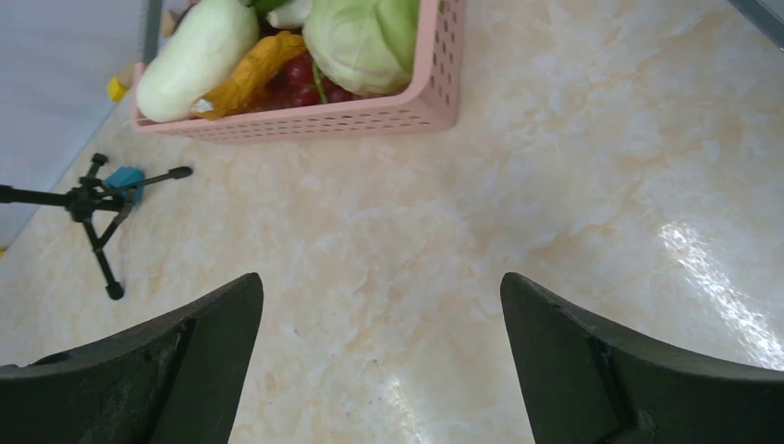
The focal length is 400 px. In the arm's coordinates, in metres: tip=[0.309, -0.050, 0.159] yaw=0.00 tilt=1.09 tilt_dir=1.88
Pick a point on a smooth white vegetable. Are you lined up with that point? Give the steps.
Smooth white vegetable: at (216, 34)
Spot straight below the gripper: (492, 281)
Offset right in the picture ≈ -0.166 m
Offset up in the picture ≈ 0.177 m
Picture right, in the arm's axes = (cos(yaw), sin(yaw)) = (cos(0.00), sin(0.00)) = (1.000, 0.000)
Picture up, in the arm's axes = (-sin(yaw), cos(yaw)) = (0.000, 1.000)
Move = offset right · picture right + offset up · picture up = -0.166 · (1.000, 0.000) + 0.177 · (0.000, 1.000) = (-0.166, 0.177) m
Target = tip + move = (0.309, -0.050) + (-0.166, 0.177) = (0.143, 0.127) m
Length of the move = √((-0.166)² + 0.177²) = 0.243 m
Lined up (within 0.02 m)? 0.243 ≥ 0.02, so no
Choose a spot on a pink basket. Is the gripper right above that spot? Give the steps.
Pink basket: at (420, 110)
Spot straight below the gripper: (492, 281)
Offset right in the picture ≈ -0.025 m
Offset up in the picture ≈ 0.105 m
Picture right, in the arm's axes = (cos(yaw), sin(yaw)) = (cos(0.00), sin(0.00)) = (1.000, 0.000)
Picture up, in the arm's axes = (-sin(yaw), cos(yaw)) = (0.000, 1.000)
Move = offset right · picture right + offset up · picture up = -0.025 · (1.000, 0.000) + 0.105 · (0.000, 1.000) = (-0.025, 0.105) m
Target = tip + move = (0.309, -0.050) + (-0.025, 0.105) = (0.284, 0.055) m
Length of the move = √((-0.025)² + 0.105²) = 0.108 m
Lined up (within 0.02 m)? 0.108 ≥ 0.02, so no
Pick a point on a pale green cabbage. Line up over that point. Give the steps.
Pale green cabbage: at (358, 31)
Spot straight below the gripper: (492, 281)
Offset right in the picture ≈ -0.048 m
Offset up in the picture ≈ 0.145 m
Picture right, in the arm's axes = (cos(yaw), sin(yaw)) = (cos(0.00), sin(0.00)) = (1.000, 0.000)
Picture up, in the arm's axes = (-sin(yaw), cos(yaw)) = (0.000, 1.000)
Move = offset right · picture right + offset up · picture up = -0.048 · (1.000, 0.000) + 0.145 · (0.000, 1.000) = (-0.048, 0.145) m
Target = tip + move = (0.309, -0.050) + (-0.048, 0.145) = (0.261, 0.095) m
Length of the move = √((-0.048)² + 0.145²) = 0.153 m
Lined up before moving (within 0.02 m)? 0.153 ≥ 0.02, so no
